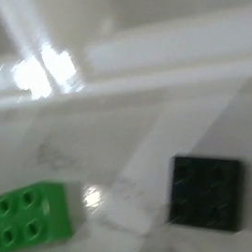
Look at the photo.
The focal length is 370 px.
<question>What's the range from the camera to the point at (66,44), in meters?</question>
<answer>approx. 0.172 m</answer>
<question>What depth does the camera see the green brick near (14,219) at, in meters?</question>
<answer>approx. 0.194 m</answer>
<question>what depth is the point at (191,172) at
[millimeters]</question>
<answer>approx. 158 mm</answer>
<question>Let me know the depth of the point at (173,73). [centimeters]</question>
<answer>approx. 17.0 cm</answer>
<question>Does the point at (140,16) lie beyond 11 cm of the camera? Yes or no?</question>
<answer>yes</answer>
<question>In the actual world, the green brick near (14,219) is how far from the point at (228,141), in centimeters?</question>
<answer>approx. 11.7 cm</answer>
